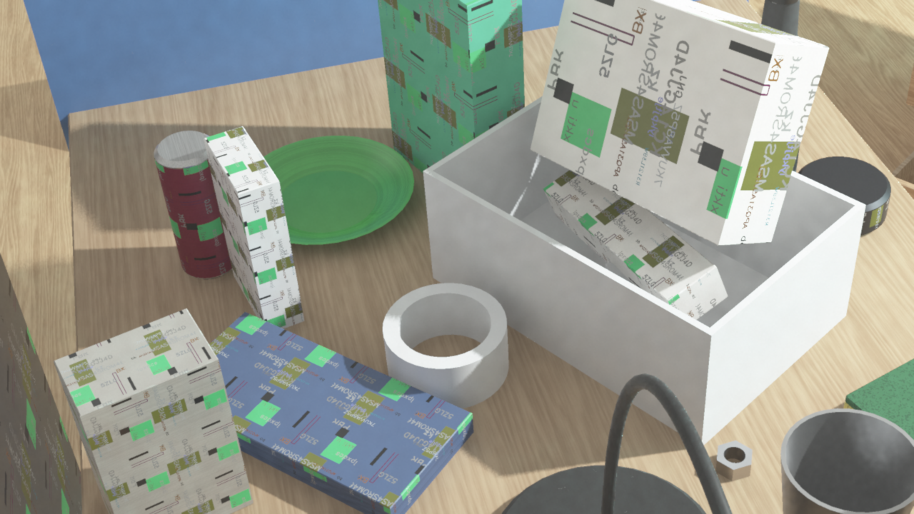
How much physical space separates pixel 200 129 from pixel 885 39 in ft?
5.625

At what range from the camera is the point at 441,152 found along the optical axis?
1269mm

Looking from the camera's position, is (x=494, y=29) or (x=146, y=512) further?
(x=494, y=29)

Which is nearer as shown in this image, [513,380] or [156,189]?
[513,380]

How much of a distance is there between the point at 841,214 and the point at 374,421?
0.409 m

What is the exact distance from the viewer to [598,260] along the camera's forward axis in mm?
1207

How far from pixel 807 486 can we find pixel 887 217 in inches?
15.23

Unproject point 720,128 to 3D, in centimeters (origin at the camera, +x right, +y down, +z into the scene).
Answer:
(19.8, -9.7, 100.5)

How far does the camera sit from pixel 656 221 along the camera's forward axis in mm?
1100

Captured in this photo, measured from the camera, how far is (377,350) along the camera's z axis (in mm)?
1138

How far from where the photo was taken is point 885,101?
8.215 ft

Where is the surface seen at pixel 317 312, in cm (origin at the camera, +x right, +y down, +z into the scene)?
(-12.3, 4.9, 118.0)

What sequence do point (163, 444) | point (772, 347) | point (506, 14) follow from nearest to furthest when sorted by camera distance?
point (163, 444)
point (772, 347)
point (506, 14)

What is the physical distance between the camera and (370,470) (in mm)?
1007

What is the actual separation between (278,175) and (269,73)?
0.198m

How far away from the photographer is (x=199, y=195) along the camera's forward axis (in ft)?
3.798

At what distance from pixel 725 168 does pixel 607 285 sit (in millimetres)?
125

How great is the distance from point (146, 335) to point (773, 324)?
0.472m

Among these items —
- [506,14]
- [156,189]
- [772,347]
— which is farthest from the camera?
[156,189]

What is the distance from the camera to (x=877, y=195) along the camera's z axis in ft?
3.946

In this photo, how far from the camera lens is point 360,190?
4.278 ft

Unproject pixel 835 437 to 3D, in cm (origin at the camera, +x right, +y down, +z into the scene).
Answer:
(26.0, 12.4, 91.7)
